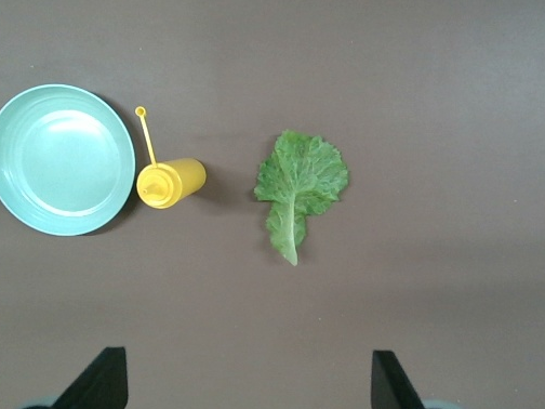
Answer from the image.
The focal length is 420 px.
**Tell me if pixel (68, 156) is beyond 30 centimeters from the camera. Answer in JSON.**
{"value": true}

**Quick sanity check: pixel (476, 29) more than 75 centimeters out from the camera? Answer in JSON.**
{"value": false}

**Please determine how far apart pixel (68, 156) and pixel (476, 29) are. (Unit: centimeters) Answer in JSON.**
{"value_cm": 56.7}

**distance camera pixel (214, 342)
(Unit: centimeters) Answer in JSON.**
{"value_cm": 60.8}

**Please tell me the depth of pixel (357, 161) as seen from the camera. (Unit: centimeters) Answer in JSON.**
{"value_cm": 56.4}

